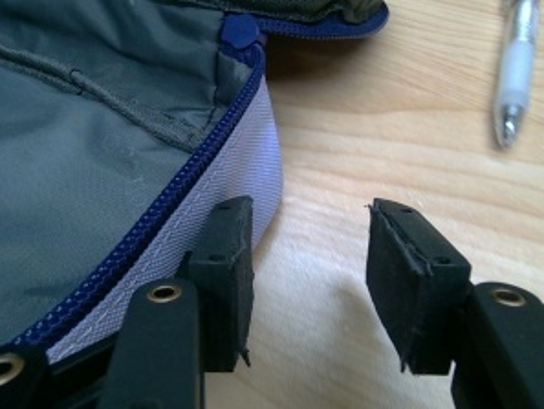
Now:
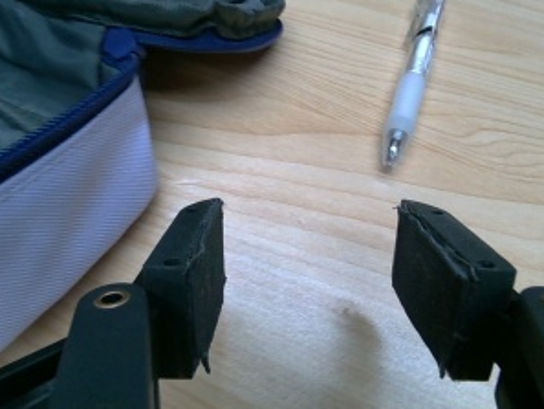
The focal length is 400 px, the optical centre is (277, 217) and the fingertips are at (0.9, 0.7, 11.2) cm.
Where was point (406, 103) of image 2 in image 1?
[517, 75]
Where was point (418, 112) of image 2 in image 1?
[530, 85]
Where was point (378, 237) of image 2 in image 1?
[498, 219]
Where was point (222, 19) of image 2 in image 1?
[349, 2]
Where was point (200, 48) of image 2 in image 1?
[323, 34]
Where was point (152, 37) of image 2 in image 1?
[276, 23]
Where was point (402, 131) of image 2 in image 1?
[517, 106]
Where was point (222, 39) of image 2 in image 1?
[344, 23]
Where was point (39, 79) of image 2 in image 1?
[148, 69]
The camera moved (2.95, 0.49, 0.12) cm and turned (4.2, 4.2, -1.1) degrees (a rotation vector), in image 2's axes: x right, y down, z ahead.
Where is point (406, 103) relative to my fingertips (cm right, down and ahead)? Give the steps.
Match in image 1: (517, 75)
Lens distortion: small
Corrected for the turn = (517, 75) rotated by (-4.2, -4.2, 1.1) degrees = (476, 116)
Parallax in x = 476 - 406 = 70 px
Pixels from centre = 476 - 277 = 199 px
Depth = (focal length * move right - pixels from centre * move ahead) / parallax = (400 * 2.95 - 199 * 0.12) / 70 = (1180 - 23.88) / 70 = 1156.12 / 70 = 16.5 cm
Right of the camera = (x - centre x) * depth / focal length = (406 - 277) * 16.5 / 400 = 5.3 cm
Down from the camera = (y - centre y) * depth / focal length = (103 - 217) * 16.5 / 400 = -4.7 cm
Offset = (right, down, depth) - fingertips = (5.3, -4.7, 16.5) - (0.9, 0.7, 11.2) = (4.4, -5.4, 5.3) cm
Would closing now pinch that exact spot? no
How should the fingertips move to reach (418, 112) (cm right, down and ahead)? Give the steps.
Match in image 1: (530, 85)
Lens distortion: small
Corrected for the turn = (530, 85) rotated by (-4.2, -4.2, 1.1) degrees = (488, 126)
Parallax in x = 488 - 418 = 70 px
Pixels from centre = 488 - 277 = 211 px
Depth = (focal length * move right - pixels from centre * move ahead) / parallax = (400 * 2.95 - 211 * 0.12) / 70 = (1180 - 25.32) / 70 = 1154.68 / 70 = 16.5 cm
Right of the camera = (x - centre x) * depth / focal length = (418 - 277) * 16.5 / 400 = 5.8 cm
Down from the camera = (y - centre y) * depth / focal length = (112 - 217) * 16.5 / 400 = -4.3 cm
Offset = (right, down, depth) - fingertips = (5.8, -4.3, 16.5) - (0.9, 0.7, 11.2) = (4.9, -5.0, 5.3) cm
Would closing now pinch that exact spot? no
